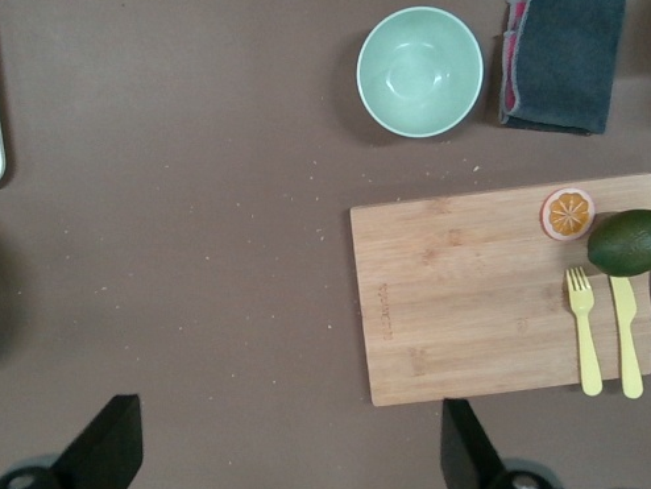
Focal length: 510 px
Which object lies further away from the lens, the point at (x=181, y=146) or the point at (x=11, y=463)? The point at (x=11, y=463).
I want to know how far the point at (x=334, y=201) is from the camera. [millimetres] No need to be exact. About 563 mm.
What depth does the camera see the point at (x=526, y=303) at? [millimetres] No need to be exact. About 574 mm.
How much distance lies between the point at (x=44, y=165) and the point at (x=526, y=303), point to point? [millimetres] No need to be exact. About 559 mm.
Give me the depth of the point at (x=44, y=165). [millimetres] No need to be exact. About 559 mm.
Taking 820 mm as the threshold, is the point at (x=436, y=201) beyond it from the camera? No.
For this image, determine the depth of the point at (x=274, y=291). [millimetres] No need to be exact. About 589 mm.
